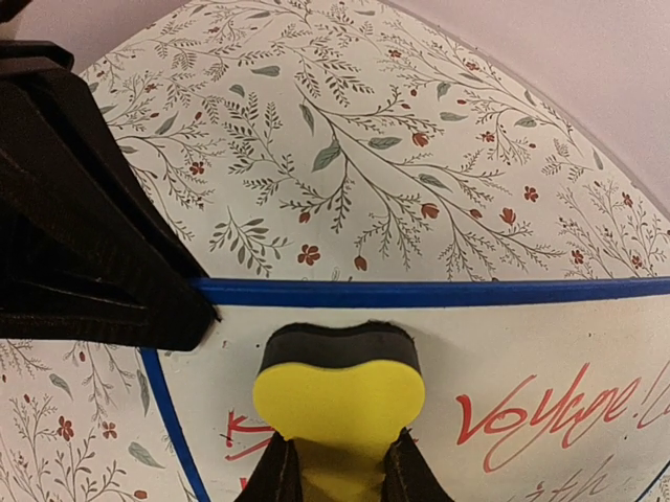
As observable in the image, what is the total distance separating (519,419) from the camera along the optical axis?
102mm

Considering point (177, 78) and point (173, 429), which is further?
point (177, 78)

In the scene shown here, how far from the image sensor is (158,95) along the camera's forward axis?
12.66 inches

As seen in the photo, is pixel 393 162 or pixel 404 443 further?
pixel 393 162

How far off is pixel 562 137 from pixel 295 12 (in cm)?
35.4

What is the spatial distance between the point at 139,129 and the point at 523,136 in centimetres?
39.2

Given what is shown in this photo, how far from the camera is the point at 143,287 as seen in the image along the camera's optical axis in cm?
7.3

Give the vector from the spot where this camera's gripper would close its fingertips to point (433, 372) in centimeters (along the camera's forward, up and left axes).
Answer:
(0.0, 1.8, -2.6)

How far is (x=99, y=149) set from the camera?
2.79 inches

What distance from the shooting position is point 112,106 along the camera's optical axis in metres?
0.317

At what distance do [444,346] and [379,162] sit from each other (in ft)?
0.760

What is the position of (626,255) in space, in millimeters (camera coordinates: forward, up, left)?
(281, -7, -296)

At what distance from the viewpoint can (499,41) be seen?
0.366 m

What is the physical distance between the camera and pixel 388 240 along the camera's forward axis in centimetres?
27.4

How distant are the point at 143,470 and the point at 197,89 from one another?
0.350 meters

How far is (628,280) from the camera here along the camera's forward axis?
0.089 m

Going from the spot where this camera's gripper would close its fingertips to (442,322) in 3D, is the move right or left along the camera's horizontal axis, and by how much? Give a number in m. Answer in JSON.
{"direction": "right", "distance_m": 0.026}

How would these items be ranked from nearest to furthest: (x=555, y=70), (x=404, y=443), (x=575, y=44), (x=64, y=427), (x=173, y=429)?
(x=404, y=443)
(x=173, y=429)
(x=64, y=427)
(x=575, y=44)
(x=555, y=70)

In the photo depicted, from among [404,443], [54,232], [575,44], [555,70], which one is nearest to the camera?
[54,232]

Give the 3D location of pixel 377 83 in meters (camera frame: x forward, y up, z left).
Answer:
(0.336, 0.169, -0.042)

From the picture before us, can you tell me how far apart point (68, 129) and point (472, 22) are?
1.545 ft

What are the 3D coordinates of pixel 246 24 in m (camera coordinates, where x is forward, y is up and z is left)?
(0.369, 0.276, 0.111)

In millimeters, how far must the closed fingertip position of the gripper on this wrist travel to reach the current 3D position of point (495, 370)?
49

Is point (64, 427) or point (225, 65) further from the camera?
point (225, 65)

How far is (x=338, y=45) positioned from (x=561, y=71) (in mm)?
270

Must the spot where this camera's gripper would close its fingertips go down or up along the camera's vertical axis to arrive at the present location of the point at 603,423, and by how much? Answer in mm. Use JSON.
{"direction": "down", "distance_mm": 20}

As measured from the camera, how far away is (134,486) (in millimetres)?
194
